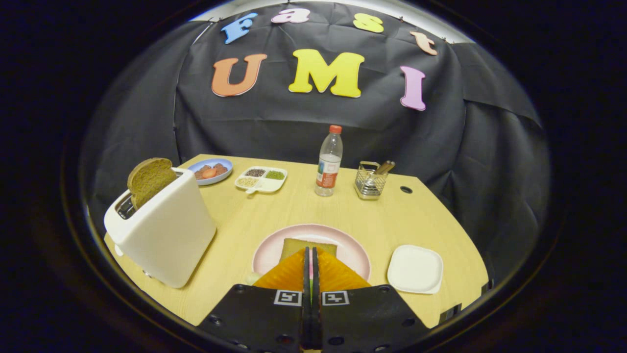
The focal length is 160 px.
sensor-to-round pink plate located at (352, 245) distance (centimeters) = 27.6
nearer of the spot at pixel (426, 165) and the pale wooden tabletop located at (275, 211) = pale wooden tabletop located at (275, 211)
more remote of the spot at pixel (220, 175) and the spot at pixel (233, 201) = spot at pixel (220, 175)
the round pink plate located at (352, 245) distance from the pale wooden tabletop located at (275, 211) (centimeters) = 20.8
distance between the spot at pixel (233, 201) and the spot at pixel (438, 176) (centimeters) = 105.4
